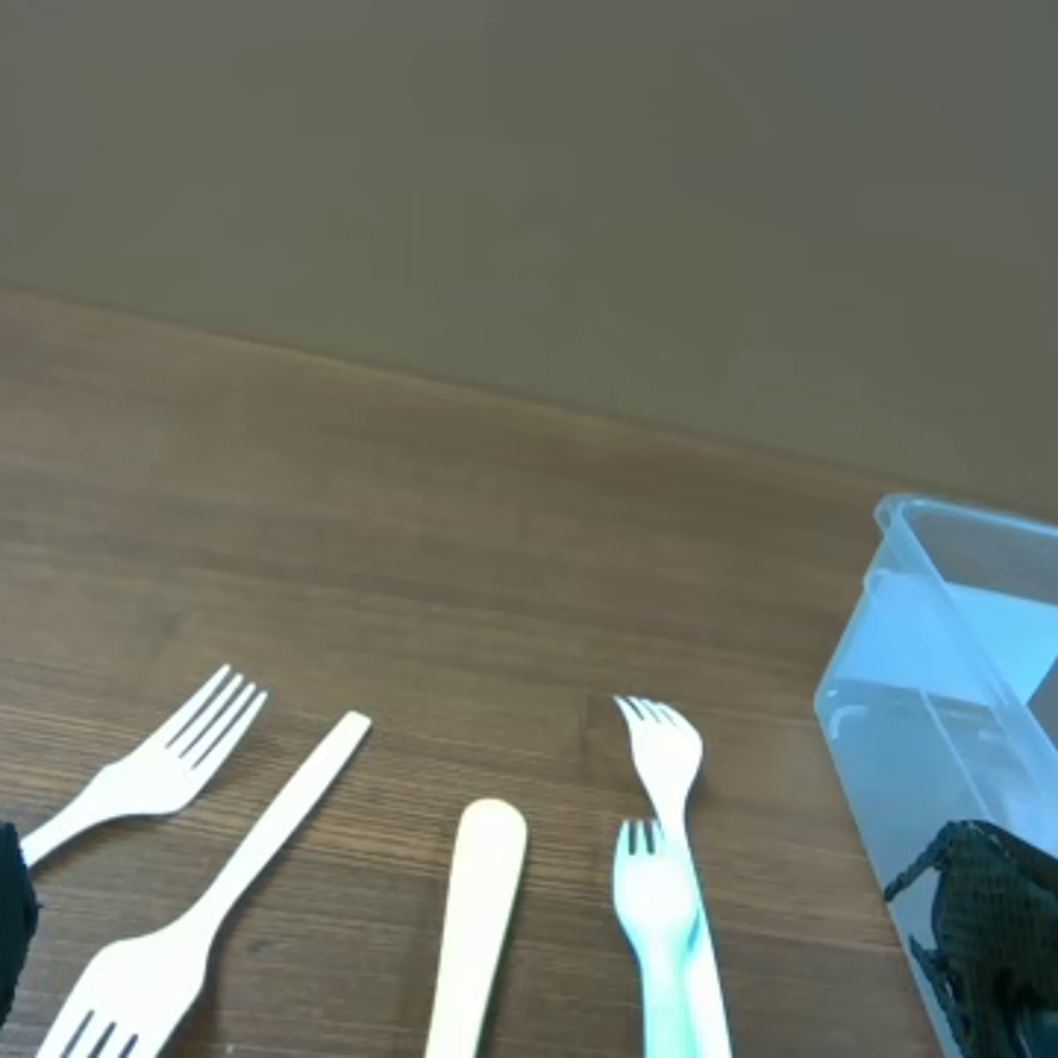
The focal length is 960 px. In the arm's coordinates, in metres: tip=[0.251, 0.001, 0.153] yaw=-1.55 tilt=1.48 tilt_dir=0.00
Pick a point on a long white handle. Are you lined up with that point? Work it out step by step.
Long white handle: pixel (304, 789)
Spot straight below the gripper: below the image
Error right in the image: about -0.023 m
Error up in the image: about 0.159 m
Image right, in the arm's axes = (cos(yaw), sin(yaw)) = (cos(-1.55), sin(-1.55)) = (0.021, -1.000)
Image up, in the arm's axes = (-sin(yaw), cos(yaw)) = (1.000, 0.021)
Move = error right * image right + error up * image up = -0.023 * (0.021, -1.000) + 0.159 * (1.000, 0.021) = (0.159, 0.026) m
New position = tip + move = (0.251, 0.001) + (0.159, 0.026) = (0.410, 0.027) m
Distance to move = sqrt(0.159^2 + 0.026^2) = 0.161 m
Lined up (within 0.02 m)? 0.161 >= 0.02, so no
